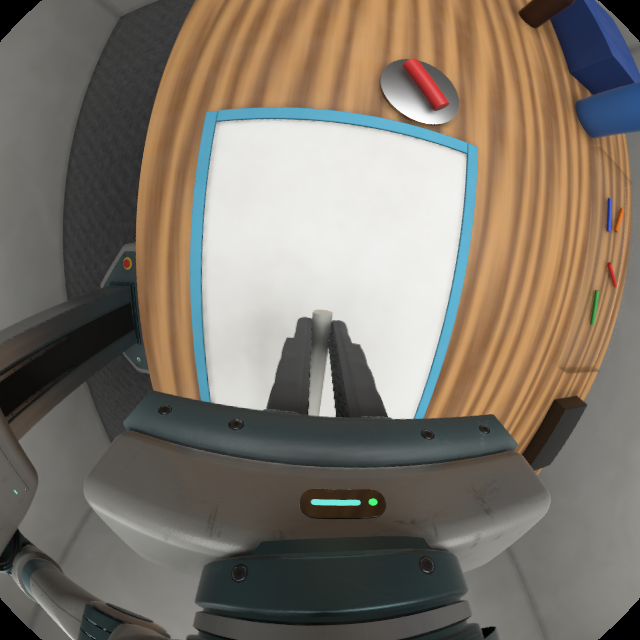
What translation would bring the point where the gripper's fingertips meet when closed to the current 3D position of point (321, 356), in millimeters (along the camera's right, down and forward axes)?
(1, 19, -3)

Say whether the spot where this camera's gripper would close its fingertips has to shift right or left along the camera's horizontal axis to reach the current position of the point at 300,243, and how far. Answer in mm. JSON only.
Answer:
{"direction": "left", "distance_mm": 25}

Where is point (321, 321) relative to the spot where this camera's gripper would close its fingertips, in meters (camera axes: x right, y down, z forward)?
(0.001, -0.009, -0.012)

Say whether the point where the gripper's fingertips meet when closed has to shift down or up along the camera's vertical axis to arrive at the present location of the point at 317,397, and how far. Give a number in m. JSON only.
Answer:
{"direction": "down", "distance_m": 0.058}

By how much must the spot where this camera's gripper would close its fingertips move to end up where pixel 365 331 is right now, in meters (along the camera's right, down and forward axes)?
(0.062, 0.006, 0.139)

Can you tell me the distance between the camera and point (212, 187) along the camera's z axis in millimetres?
282

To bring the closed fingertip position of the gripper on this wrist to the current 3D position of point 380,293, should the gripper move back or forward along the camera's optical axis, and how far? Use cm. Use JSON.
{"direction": "forward", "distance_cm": 12.1}

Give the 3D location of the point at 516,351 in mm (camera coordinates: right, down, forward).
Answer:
(361, 58, 371)

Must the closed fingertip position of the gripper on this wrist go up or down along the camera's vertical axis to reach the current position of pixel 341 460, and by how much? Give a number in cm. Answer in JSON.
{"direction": "down", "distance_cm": 2.6}

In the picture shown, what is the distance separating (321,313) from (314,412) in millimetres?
93

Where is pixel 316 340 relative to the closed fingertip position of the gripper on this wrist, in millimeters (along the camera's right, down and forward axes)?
(-3, 6, -7)

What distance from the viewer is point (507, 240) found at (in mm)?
309

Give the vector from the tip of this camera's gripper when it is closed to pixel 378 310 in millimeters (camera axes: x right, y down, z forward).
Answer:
(78, -23, 129)

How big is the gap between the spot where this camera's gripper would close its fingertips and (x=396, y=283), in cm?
16.5

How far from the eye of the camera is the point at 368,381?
0.119 m

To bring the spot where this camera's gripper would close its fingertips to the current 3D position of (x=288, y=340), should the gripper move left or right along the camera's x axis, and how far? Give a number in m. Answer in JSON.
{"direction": "left", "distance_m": 0.020}

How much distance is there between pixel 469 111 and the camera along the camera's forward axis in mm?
245

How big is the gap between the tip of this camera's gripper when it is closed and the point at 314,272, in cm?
13.3

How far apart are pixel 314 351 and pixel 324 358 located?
0.035 ft
